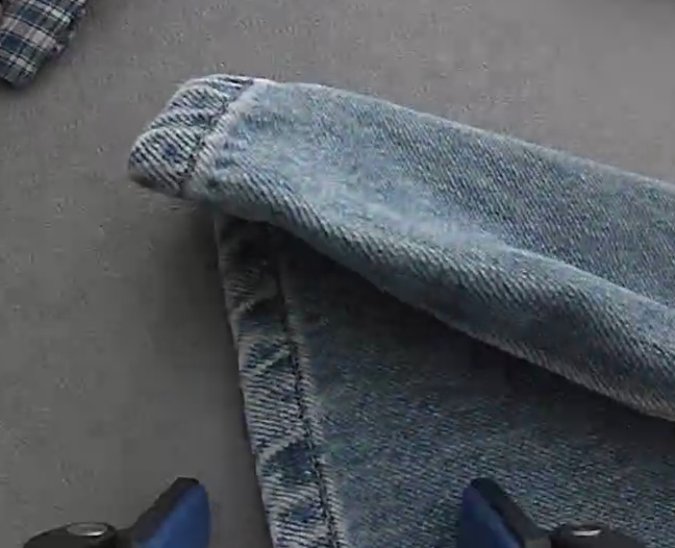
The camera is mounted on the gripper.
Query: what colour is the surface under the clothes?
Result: grey
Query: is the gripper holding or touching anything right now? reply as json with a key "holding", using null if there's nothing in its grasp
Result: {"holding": null}
Query: What's the distance from my viewpoint to pixel 422,530? Use cm.
Result: 15.6 cm.
Query: What's the z-distance of the jeans seen at 599,347 from the camera? Use cm.
Result: 14.9 cm.
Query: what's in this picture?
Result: a wrist camera view of faded denim, probably jeans, partly folded over on a grey surface, with a bit of plaid fabric in the top left corner and two gripper fingers at the bottom.
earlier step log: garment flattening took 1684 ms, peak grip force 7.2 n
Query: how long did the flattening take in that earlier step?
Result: 1684 ms
